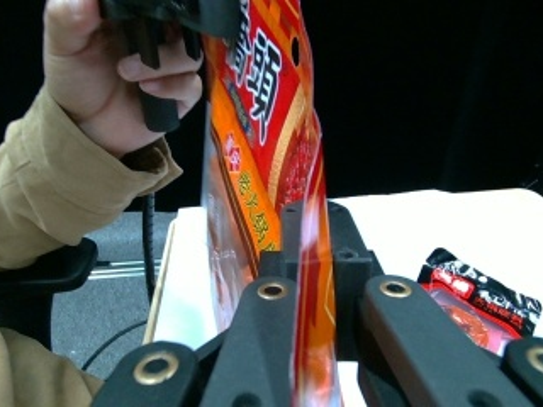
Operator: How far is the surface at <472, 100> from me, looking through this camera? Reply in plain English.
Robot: I'd estimate 1257 mm.
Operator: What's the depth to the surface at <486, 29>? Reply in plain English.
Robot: About 1139 mm.
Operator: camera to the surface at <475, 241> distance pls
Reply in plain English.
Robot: Roughly 465 mm from the viewpoint.
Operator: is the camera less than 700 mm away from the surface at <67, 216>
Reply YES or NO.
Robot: YES
